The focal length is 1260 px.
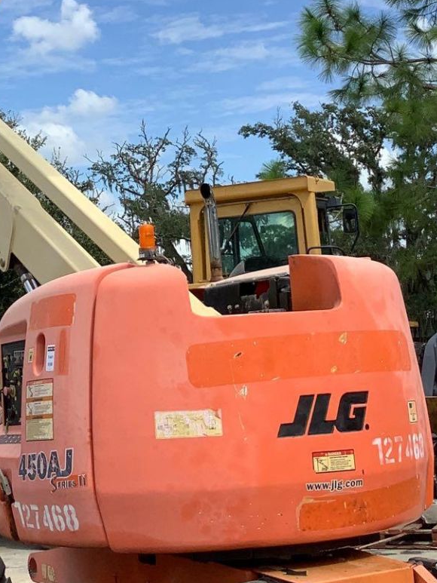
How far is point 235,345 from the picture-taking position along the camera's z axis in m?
5.00

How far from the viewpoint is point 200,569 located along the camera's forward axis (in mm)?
5401

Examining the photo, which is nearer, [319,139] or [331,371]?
[331,371]

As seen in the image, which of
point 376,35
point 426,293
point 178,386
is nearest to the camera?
point 178,386

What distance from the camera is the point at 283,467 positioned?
500cm

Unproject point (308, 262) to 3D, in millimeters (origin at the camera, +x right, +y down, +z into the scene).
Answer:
(383, -129, 5455)

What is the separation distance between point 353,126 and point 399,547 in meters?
15.4

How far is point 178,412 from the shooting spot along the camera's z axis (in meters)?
4.96

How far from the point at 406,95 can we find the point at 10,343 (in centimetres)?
1227

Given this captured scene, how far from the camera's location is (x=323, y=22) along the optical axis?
17707 millimetres

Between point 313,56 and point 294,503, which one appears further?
point 313,56

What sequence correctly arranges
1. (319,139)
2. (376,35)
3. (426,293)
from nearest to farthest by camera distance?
1. (376,35)
2. (426,293)
3. (319,139)

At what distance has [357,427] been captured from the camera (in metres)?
5.21

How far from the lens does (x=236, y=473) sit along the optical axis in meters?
4.94

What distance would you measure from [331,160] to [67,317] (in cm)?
2376

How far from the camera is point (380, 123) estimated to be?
58.5ft

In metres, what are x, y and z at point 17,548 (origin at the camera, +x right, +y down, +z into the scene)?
(-1.91, 2.43, 12.10)

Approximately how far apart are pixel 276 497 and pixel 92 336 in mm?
954

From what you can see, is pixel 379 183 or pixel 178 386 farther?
pixel 379 183

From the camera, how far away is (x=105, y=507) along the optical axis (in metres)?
5.06

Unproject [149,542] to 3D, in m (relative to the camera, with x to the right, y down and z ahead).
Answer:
(-0.27, 0.97, 5.03)

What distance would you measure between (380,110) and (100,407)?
13099mm

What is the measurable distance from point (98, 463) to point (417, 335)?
1960 cm
